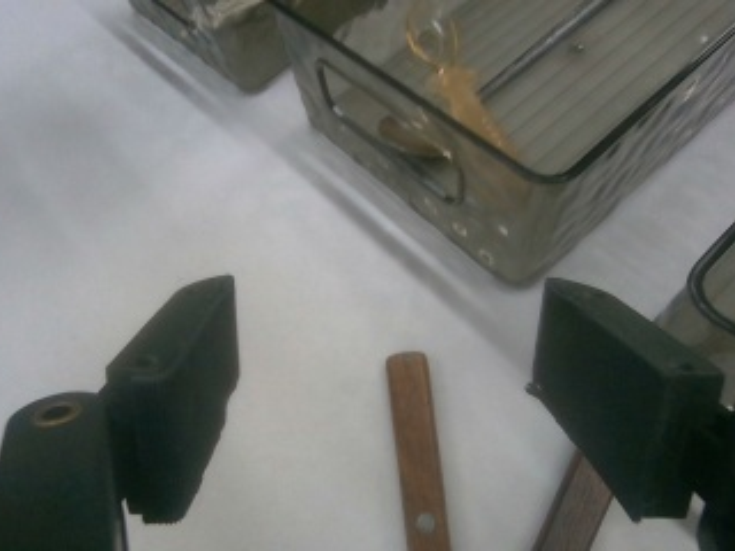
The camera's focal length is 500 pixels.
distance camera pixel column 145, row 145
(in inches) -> About 11.2 in.
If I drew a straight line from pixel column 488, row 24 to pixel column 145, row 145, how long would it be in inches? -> About 8.2 in.
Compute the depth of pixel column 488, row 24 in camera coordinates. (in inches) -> About 11.3 in.
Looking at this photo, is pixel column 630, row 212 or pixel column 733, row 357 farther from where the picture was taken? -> Pixel column 630, row 212.
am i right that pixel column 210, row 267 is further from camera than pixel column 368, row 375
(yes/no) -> Yes.
